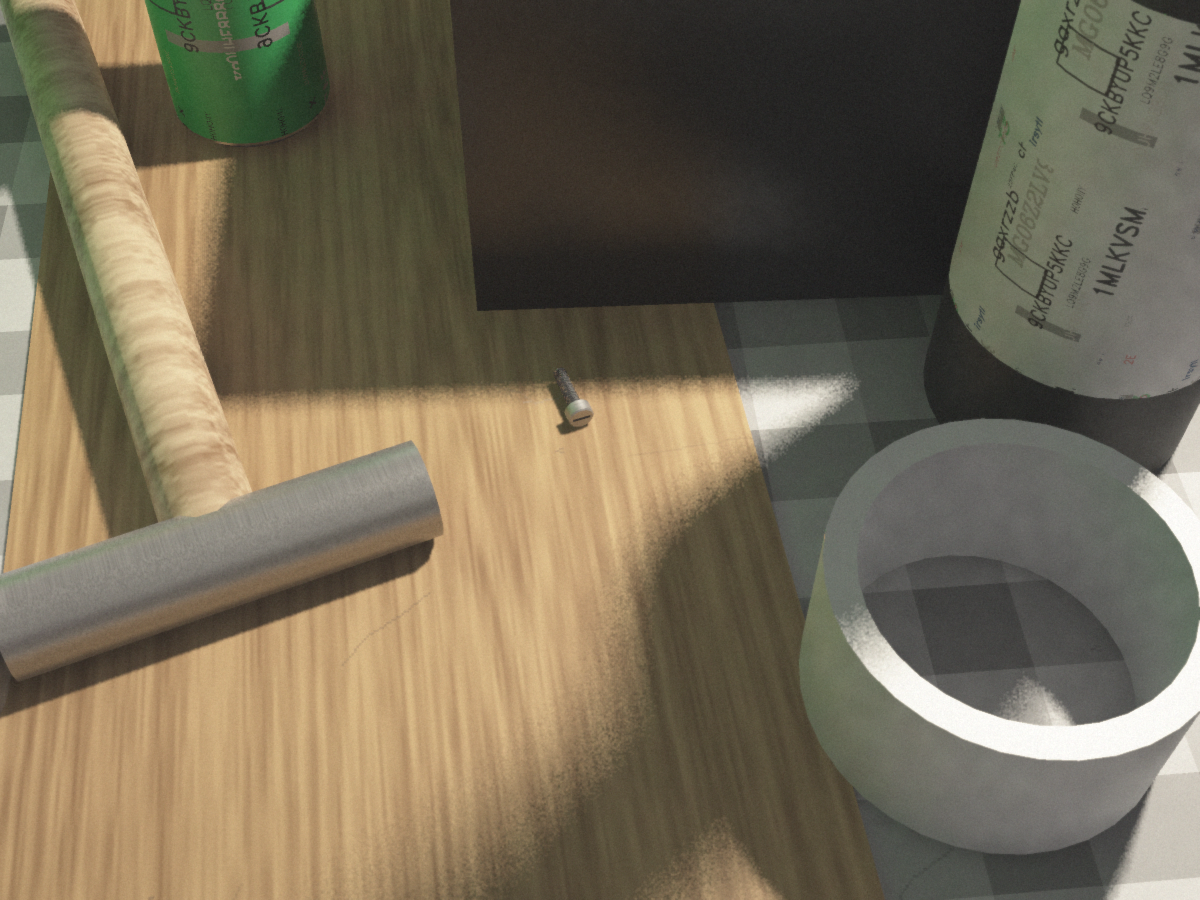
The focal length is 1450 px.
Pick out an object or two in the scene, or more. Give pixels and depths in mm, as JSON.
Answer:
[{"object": "bolt", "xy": [575, 406], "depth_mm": 409}]

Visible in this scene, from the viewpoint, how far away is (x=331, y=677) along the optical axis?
363 mm

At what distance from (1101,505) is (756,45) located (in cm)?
14.4

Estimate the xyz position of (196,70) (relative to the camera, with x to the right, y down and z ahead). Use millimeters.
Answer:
(-129, -121, 462)

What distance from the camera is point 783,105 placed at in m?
0.387

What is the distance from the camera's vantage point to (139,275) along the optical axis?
0.415 metres

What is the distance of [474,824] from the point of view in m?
0.339

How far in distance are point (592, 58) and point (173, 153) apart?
18.2 centimetres

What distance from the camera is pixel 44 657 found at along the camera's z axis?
13.74 inches

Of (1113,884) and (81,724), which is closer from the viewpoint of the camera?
(1113,884)

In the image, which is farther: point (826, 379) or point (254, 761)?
point (826, 379)

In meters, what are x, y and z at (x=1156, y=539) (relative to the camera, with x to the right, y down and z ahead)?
(0.131, 0.021, 0.341)

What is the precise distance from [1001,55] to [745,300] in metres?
0.106

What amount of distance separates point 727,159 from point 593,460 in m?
0.091

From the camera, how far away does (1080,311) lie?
352 mm

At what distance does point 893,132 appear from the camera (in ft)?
1.301

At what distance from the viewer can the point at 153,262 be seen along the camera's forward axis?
42.2cm

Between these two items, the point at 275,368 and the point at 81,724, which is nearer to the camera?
the point at 81,724
